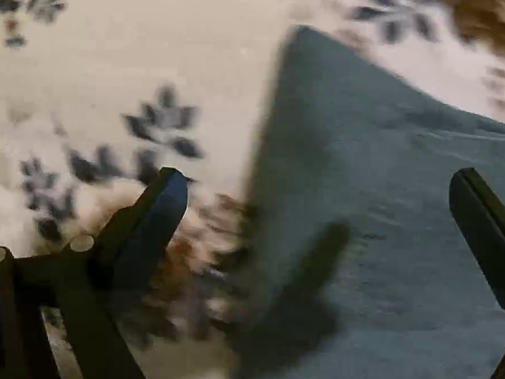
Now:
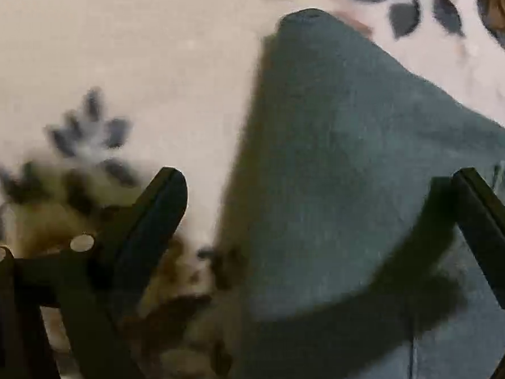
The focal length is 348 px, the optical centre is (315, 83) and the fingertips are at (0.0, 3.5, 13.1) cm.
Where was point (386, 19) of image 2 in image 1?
[378, 33]
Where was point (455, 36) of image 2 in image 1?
[432, 43]
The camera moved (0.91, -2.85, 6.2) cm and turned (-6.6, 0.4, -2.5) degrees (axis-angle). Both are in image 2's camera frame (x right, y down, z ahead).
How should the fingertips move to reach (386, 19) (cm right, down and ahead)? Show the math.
Match in image 1: (378, 33)
Lens distortion: small
Corrected for the turn = (378, 33) rotated by (6.6, -0.4, 2.5) degrees = (380, -6)
Disparity in y = -6 - 19 = -25 px
Pixels from centre = -6 - 83 = -89 px
Depth = (focal length * move down - pixels from centre * move ahead) / disparity = (348 * (-2.85) - (-89) * 6.2) / (-25) = (-991.8 - (-551.8)) / (-25) = -440 / (-25) = 17.6 cm
Right of the camera ~ 3.7 cm
Down from the camera ~ -3.4 cm
From the fingertips = (right, down, depth) - fingertips = (3.7, -3.4, 17.6) - (0.0, 3.5, 13.1) = (3.7, -6.9, 4.5) cm
Between the fingers? no
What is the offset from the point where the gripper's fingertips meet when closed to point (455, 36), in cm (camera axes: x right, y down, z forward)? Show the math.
Match in image 1: (432, 43)
Lens distortion: small
Corrected for the turn = (432, 43) rotated by (6.6, -0.4, 2.5) degrees = (434, 7)
Disparity in y = 7 - 36 = -29 px
Pixels from centre = 7 - 83 = -76 px
Depth = (focal length * move down - pixels from centre * move ahead) / disparity = (348 * (-2.85) - (-76) * 6.2) / (-29) = (-991.8 - (-471.2)) / (-29) = -520.6 / (-29) = 18.0 cm
Right of the camera ~ 7.7 cm
Down from the camera ~ -2.6 cm
From the fingertips = (right, down, depth) - fingertips = (7.7, -2.6, 18.0) - (0.0, 3.5, 13.1) = (7.7, -6.1, 4.9) cm
Between the fingers? no
